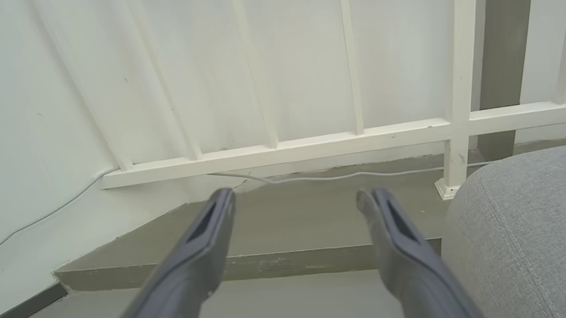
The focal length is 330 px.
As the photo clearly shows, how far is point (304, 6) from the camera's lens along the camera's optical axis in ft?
2.80

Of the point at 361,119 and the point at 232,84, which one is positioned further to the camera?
the point at 232,84

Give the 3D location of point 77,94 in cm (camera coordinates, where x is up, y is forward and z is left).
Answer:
(14.9, 76.1, 47.6)

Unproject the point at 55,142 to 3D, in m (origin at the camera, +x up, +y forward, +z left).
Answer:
(0.038, 0.758, 0.529)

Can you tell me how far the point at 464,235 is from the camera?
0.38 meters

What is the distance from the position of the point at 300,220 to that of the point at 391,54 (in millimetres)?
510

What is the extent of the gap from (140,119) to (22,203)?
1.082 ft

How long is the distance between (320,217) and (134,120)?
1.767ft

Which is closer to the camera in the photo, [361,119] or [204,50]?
[361,119]

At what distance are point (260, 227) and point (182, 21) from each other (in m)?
0.58

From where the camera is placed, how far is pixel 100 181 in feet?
2.74

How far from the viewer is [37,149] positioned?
0.74 meters

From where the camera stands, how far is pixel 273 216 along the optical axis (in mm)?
836

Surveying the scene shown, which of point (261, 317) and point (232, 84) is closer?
point (261, 317)

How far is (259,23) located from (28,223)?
75.6 centimetres

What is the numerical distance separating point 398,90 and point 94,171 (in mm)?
843

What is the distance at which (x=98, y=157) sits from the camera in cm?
82.7

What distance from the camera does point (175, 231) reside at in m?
0.88

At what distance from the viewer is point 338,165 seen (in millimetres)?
1022

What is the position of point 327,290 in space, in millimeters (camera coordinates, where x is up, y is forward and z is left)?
(-278, 679, -95)

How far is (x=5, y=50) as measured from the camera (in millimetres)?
666
